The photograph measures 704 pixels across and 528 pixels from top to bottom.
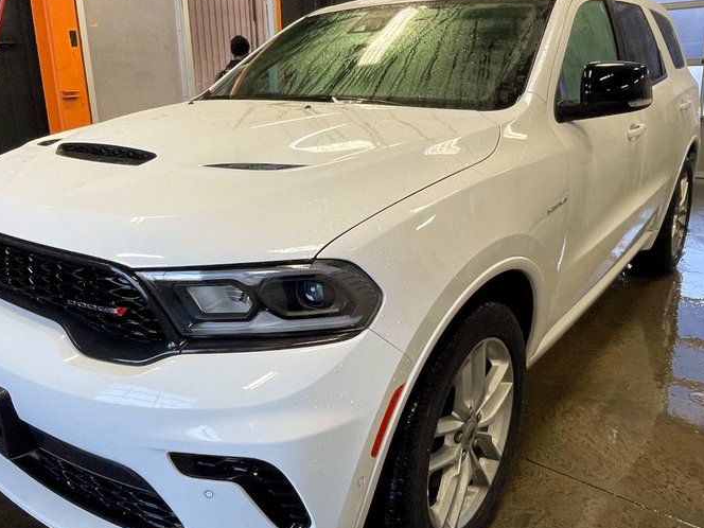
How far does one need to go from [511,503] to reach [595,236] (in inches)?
38.0

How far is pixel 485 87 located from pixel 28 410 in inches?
60.5

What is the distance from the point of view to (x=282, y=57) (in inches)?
99.1

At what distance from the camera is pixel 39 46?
12.5 ft

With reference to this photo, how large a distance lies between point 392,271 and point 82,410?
634 millimetres

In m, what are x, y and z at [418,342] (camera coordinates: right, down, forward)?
(0.13, 0.15, 1.23)

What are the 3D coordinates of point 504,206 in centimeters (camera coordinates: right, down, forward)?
(37, -14, 155)

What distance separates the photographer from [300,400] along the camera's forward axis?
1.07 metres

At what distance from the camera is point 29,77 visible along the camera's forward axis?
384cm

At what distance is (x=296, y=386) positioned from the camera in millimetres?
1065

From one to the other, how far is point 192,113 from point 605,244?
5.25 ft

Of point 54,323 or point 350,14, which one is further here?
point 350,14

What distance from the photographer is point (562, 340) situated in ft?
10.1

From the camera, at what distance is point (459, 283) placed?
52.9 inches

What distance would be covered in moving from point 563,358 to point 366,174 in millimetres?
1896

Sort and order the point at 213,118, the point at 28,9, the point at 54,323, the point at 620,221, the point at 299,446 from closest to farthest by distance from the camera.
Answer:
the point at 299,446 → the point at 54,323 → the point at 213,118 → the point at 620,221 → the point at 28,9

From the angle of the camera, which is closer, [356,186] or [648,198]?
[356,186]

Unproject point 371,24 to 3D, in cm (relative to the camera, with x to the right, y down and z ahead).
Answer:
(7, -94, 239)

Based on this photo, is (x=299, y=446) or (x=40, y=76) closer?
(x=299, y=446)

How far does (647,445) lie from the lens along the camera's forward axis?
2.23 meters

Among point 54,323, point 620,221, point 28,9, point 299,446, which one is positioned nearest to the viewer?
point 299,446

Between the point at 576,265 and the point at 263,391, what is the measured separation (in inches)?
55.0

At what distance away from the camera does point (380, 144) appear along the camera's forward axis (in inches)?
59.1
